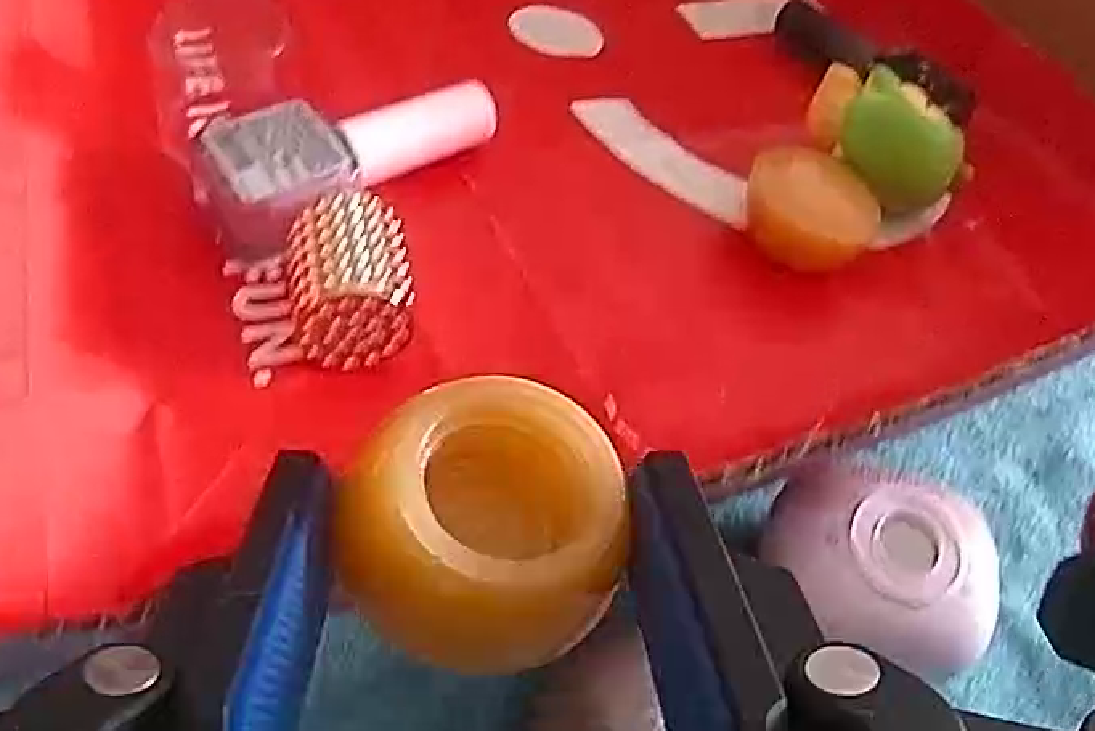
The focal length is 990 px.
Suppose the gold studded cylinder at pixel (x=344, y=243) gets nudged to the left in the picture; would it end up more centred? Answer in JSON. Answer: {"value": "no"}
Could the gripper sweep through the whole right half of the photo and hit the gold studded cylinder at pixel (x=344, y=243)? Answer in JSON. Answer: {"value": "no"}
